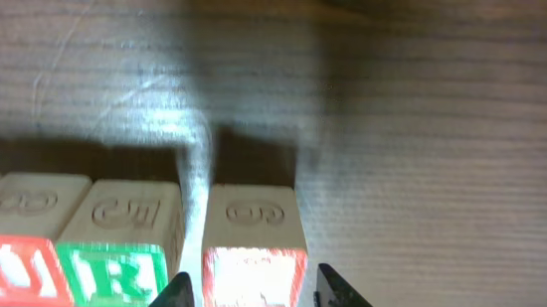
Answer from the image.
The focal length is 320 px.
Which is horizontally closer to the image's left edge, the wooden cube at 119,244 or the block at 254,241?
the wooden cube
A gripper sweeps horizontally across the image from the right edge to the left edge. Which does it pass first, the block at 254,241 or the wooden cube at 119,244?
the block
